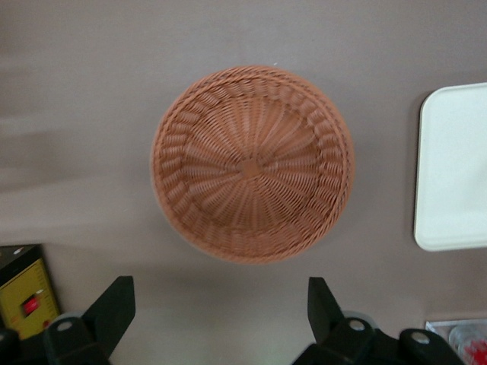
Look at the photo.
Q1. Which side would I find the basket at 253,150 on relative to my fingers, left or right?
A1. I'd say right.

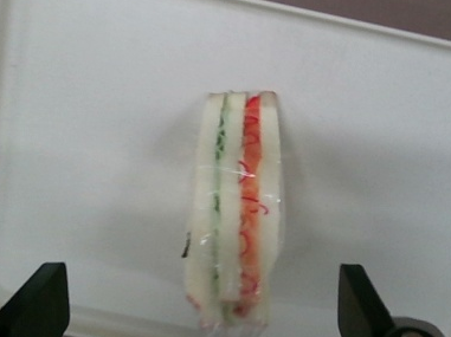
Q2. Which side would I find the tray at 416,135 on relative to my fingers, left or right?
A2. I'd say right.

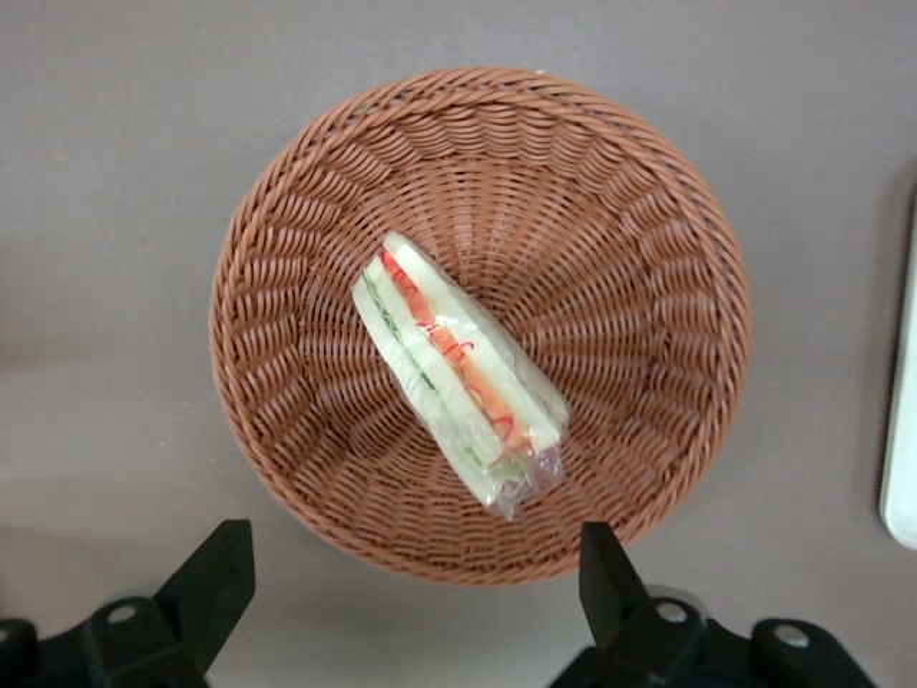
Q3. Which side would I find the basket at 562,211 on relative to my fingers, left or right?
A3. I'd say right.

